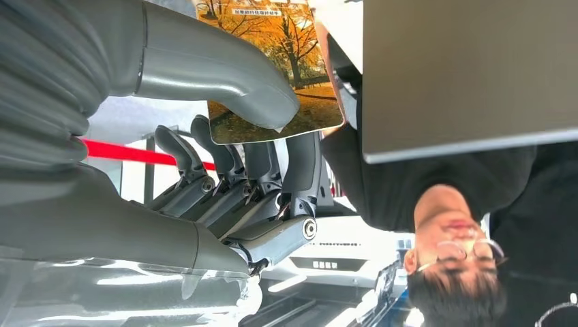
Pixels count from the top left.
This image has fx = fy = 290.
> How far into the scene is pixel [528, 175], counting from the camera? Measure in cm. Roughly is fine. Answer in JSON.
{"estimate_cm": 76}
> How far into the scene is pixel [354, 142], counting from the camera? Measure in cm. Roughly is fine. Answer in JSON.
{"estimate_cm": 79}
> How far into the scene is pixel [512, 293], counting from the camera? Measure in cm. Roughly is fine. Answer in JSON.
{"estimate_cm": 74}
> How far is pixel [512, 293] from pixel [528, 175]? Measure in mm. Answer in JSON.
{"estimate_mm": 307}
